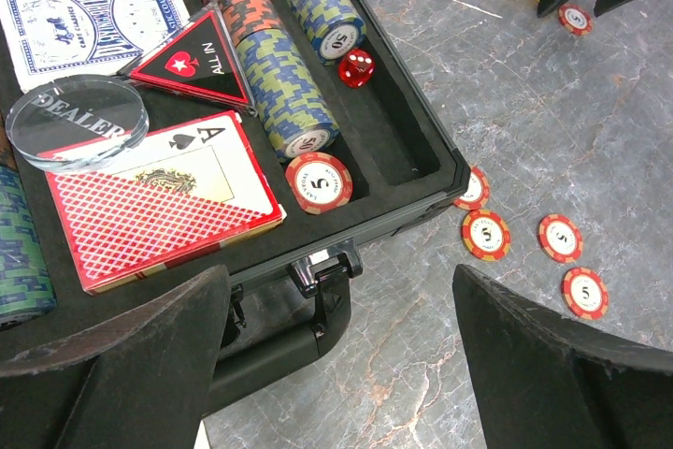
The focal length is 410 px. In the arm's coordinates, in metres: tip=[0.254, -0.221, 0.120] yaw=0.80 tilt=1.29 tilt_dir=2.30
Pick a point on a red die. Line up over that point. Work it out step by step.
Red die: pixel (355, 69)
Spot straight below the gripper: (304, 318)
Gap right in the image: about 0.023 m
Gap up in the image: about 0.155 m
Image right, in the arm's axes = (cos(yaw), sin(yaw)) = (cos(0.80), sin(0.80)) = (0.697, 0.717)
Image up, in the arm's axes = (-sin(yaw), cos(yaw)) = (-0.717, 0.697)
Move = gap right * image right + gap up * image up = 0.023 * (0.697, 0.717) + 0.155 * (-0.717, 0.697) = (-0.095, 0.125) m
Target = tip + move = (0.254, -0.221) + (-0.095, 0.125) = (0.159, -0.096) m
Length of the move = sqrt((-0.095)^2 + 0.125^2) = 0.157 m
Lined up already (within 0.02 m)? 0.157 >= 0.02, so no
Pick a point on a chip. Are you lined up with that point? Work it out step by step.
Chip: pixel (586, 295)
Spot straight below the gripper: (304, 318)
Gap right in the image: about 0.214 m
Gap up in the image: about 0.027 m
Image right, in the arm's axes = (cos(yaw), sin(yaw)) = (cos(0.80), sin(0.80)) = (0.697, 0.717)
Image up, in the arm's axes = (-sin(yaw), cos(yaw)) = (-0.717, 0.697)
Move = gap right * image right + gap up * image up = 0.214 * (0.697, 0.717) + 0.027 * (-0.717, 0.697) = (0.130, 0.172) m
Target = tip + move = (0.254, -0.221) + (0.130, 0.172) = (0.384, -0.049) m
Length of the move = sqrt(0.130^2 + 0.172^2) = 0.216 m
Lined up (within 0.02 m)? 0.216 >= 0.02, so no
